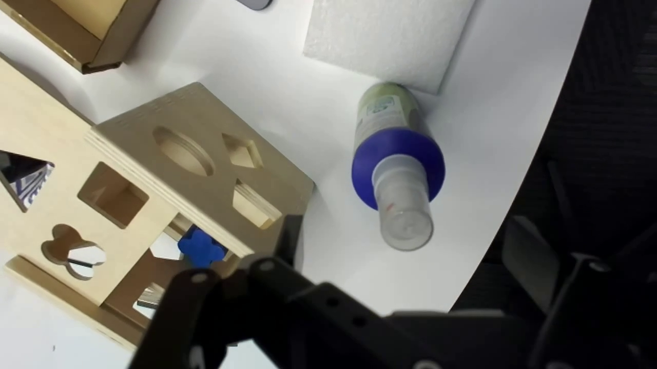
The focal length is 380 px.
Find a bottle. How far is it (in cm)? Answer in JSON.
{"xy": [398, 165], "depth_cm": 18.5}
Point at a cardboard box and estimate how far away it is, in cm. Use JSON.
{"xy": [90, 29], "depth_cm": 31.2}
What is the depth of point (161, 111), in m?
0.260
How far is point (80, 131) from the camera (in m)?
0.217
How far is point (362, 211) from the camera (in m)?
0.373
